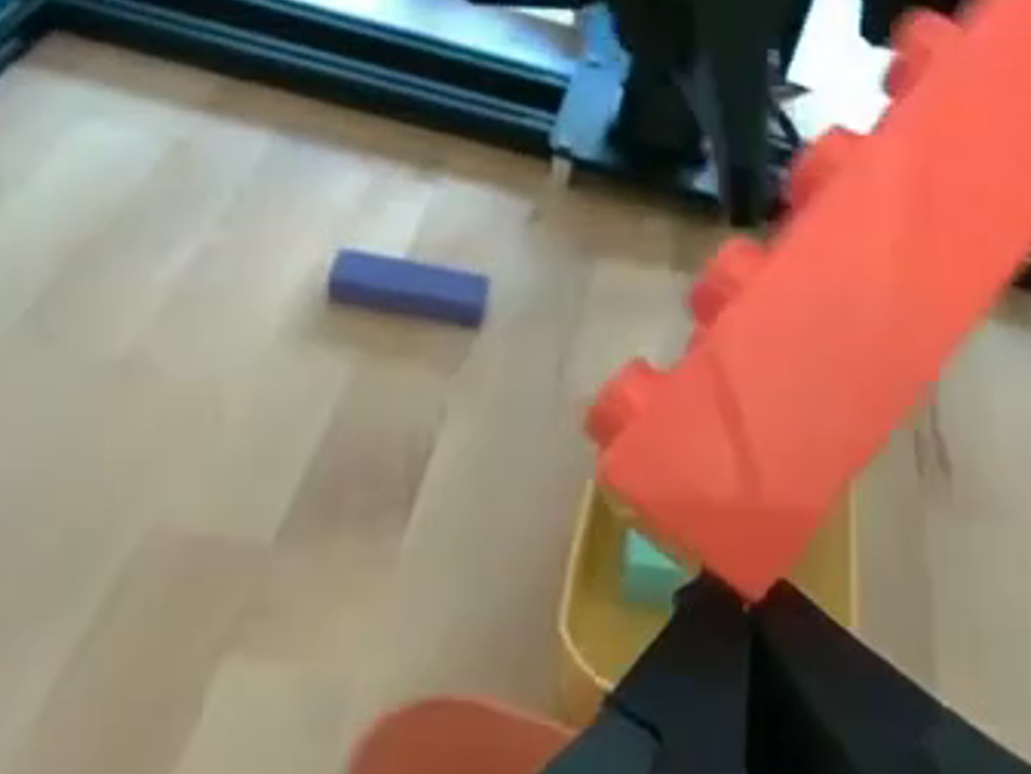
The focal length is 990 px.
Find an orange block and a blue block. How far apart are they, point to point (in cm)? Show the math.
Orange block: pixel (737, 437), depth ≈ 10.1 cm
Blue block: pixel (382, 284), depth ≈ 49.1 cm
Offset across the image ≈ 16.5 cm
Depth offset = 49.1 - 10.1 = 39.0 cm
Straight-line distance = sqrt(offset across the image^2 + depth offset^2) = sqrt(16.5^2 + 39.0^2) = 42.3 cm
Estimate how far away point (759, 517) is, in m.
0.100
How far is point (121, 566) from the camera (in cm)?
37.8
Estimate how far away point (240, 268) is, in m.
0.494
